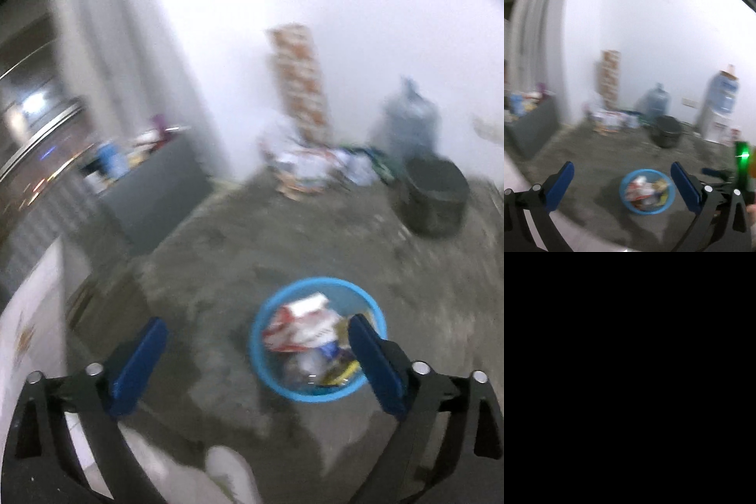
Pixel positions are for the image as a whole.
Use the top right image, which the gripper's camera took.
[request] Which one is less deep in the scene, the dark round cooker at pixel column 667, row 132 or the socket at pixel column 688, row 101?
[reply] dark round cooker
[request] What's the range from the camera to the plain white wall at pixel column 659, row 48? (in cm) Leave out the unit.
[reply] 111.6
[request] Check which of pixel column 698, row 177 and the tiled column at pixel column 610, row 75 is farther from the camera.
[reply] tiled column at pixel column 610, row 75
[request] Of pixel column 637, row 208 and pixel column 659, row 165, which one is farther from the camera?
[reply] pixel column 659, row 165
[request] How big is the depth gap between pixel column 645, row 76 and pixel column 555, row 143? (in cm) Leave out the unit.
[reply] 32.3
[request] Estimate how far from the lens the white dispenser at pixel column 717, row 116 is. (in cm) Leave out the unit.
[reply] 105.7
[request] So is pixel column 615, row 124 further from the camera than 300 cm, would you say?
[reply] no
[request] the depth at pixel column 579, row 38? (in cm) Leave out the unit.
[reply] 95.8
